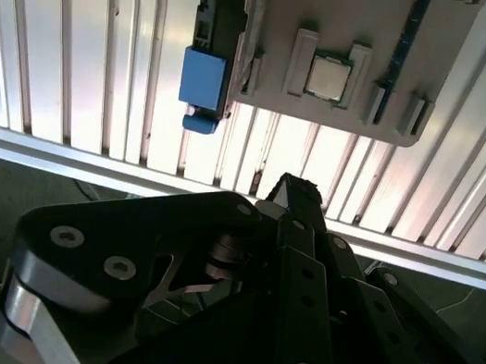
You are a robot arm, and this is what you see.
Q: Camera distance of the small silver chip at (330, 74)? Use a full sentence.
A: The camera sees the small silver chip at (330, 74) at a depth of 31.5 cm.
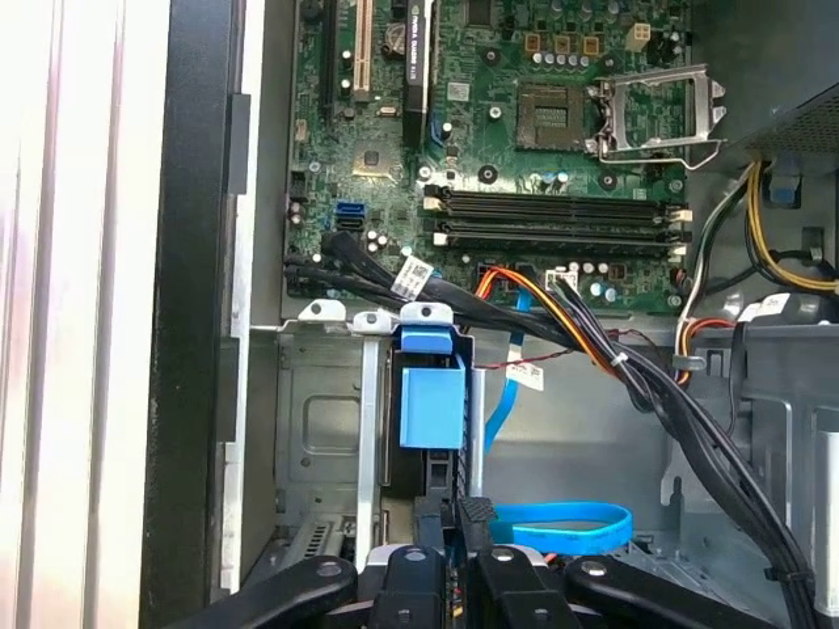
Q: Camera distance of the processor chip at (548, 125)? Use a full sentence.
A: The camera sees the processor chip at (548, 125) at a depth of 32.0 cm.
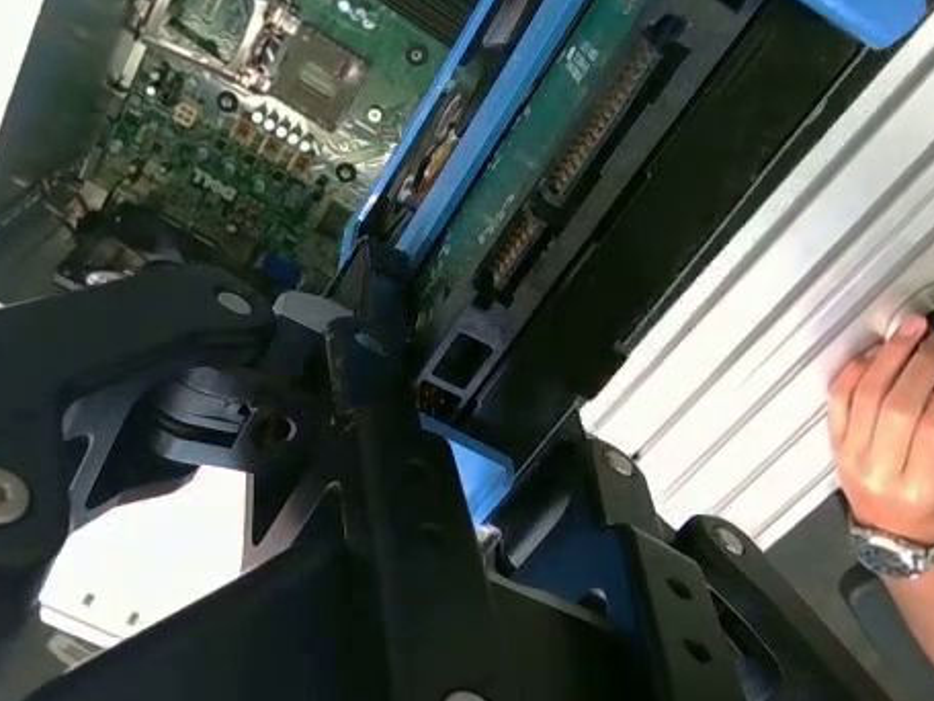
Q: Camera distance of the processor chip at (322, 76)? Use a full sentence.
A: The camera sees the processor chip at (322, 76) at a depth of 43.2 cm.
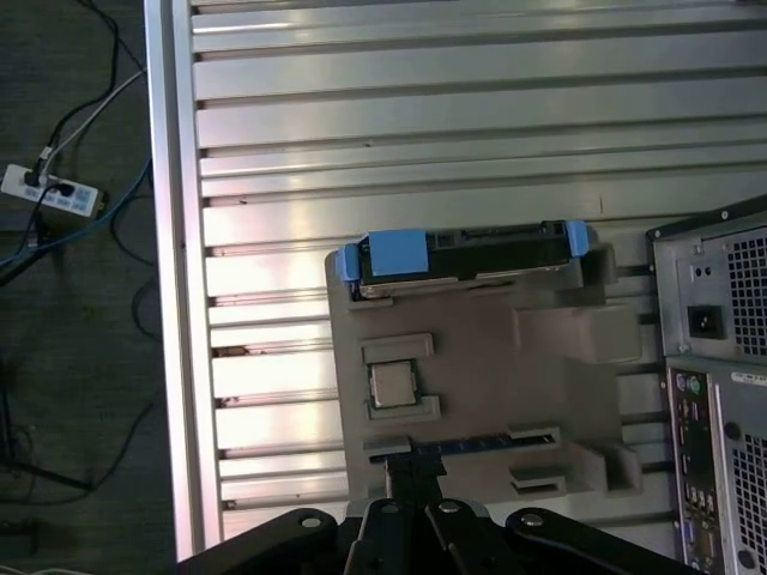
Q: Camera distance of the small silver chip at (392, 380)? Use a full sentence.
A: The camera sees the small silver chip at (392, 380) at a depth of 35.8 cm.
